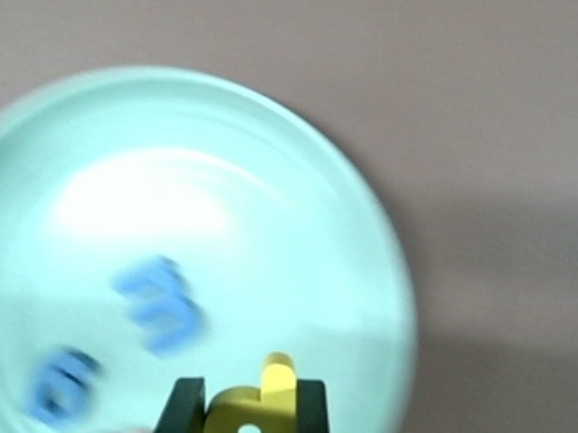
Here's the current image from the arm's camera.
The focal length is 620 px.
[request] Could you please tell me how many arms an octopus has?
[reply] An octopus has eight arms.
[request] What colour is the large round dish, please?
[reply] The dish is a pale turquoise colour.
[request] What's farther from the viewpoint: the surface at <281, 387> or the surface at <235, 37>?
[reply] the surface at <235, 37>
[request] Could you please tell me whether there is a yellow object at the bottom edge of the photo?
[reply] Yes, there is a yellow object at the bottom edge.
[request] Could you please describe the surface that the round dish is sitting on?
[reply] It is sitting on a plain, greyish-brown surface.
[request] Tell me the distance from the viewpoint to the surface at <484, 2>. Measure in inches.
[reply] roughly 10.0 in
